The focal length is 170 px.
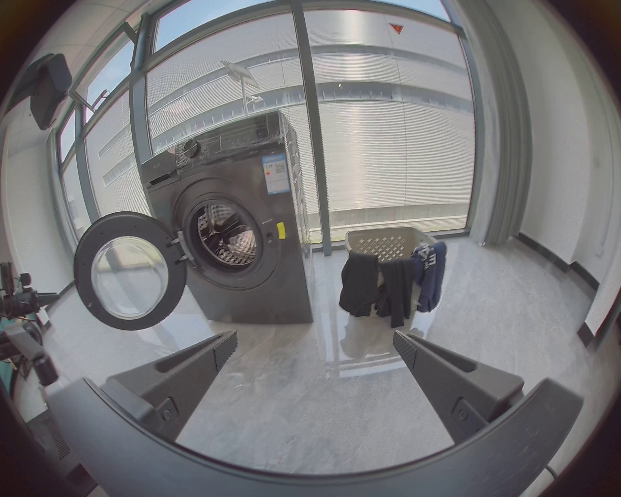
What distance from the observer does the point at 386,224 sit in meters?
1.36

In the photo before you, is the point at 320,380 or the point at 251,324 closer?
the point at 320,380

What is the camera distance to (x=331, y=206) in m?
1.31

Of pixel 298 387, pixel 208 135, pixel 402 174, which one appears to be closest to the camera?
pixel 208 135

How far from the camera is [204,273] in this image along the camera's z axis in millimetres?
644

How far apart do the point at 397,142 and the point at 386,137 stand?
9.8 centimetres

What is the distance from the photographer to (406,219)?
1.35 meters

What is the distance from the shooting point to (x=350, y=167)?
1.17 m

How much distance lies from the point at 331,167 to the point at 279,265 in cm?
91.0

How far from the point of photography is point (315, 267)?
1.20 metres

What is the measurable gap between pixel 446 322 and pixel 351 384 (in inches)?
20.84

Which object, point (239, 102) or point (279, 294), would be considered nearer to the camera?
point (279, 294)

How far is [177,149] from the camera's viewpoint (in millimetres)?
415

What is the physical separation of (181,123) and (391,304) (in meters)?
1.87

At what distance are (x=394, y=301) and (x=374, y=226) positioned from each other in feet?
2.91

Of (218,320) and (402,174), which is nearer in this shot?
(218,320)

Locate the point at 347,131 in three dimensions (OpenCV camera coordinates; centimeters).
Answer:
(26.3, -83.7, 104.5)

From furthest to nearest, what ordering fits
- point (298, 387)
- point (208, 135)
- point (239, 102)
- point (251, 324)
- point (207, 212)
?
point (239, 102) > point (251, 324) > point (207, 212) > point (298, 387) > point (208, 135)

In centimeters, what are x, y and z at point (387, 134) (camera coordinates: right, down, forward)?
(56.8, -84.6, 103.7)

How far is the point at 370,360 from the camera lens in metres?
0.56

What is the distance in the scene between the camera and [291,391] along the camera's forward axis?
1.596 ft

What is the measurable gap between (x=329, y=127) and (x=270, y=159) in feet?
2.91

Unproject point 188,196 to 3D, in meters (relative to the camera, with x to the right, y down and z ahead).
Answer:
(-0.427, -0.182, 0.495)
